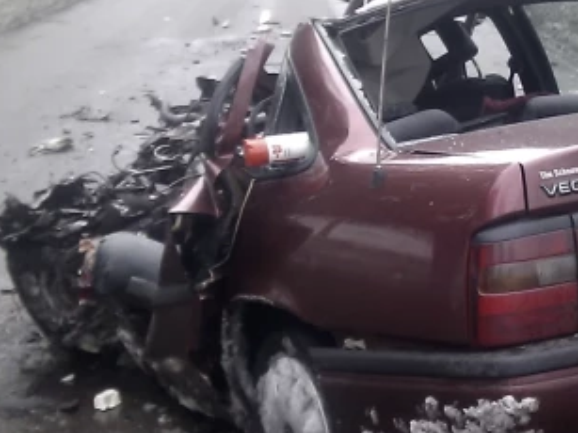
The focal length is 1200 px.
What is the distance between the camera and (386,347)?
2962 mm

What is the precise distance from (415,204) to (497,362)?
457 mm

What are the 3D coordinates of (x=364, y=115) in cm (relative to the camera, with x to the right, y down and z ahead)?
(21, -28, 338)

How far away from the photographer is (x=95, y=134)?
387 inches

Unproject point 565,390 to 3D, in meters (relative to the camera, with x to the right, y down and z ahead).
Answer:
(0.62, 0.39, 2.65)

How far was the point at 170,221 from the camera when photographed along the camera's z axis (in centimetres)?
431

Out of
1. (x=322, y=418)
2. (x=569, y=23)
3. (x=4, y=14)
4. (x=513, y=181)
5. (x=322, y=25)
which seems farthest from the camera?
(x=4, y=14)

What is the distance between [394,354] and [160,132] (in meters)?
3.68

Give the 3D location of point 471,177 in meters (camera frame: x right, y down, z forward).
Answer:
(0.43, -0.09, 2.80)

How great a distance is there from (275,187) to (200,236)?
52cm

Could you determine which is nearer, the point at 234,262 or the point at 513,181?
the point at 513,181

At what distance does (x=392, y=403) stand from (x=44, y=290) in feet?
8.42

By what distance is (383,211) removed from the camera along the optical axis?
3000mm

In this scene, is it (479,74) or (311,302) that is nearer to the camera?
(311,302)

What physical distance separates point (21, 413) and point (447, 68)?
2.07 m

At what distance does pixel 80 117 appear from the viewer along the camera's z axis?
34.7ft

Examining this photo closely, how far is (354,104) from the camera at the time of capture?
3439 millimetres

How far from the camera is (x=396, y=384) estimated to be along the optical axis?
9.53 feet

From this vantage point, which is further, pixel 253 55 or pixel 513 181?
pixel 253 55

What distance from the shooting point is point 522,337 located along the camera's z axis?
2699mm

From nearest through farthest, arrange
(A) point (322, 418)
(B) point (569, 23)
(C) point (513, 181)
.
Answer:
(C) point (513, 181) < (A) point (322, 418) < (B) point (569, 23)

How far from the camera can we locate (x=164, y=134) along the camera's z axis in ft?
20.1

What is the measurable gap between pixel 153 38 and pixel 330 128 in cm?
1321
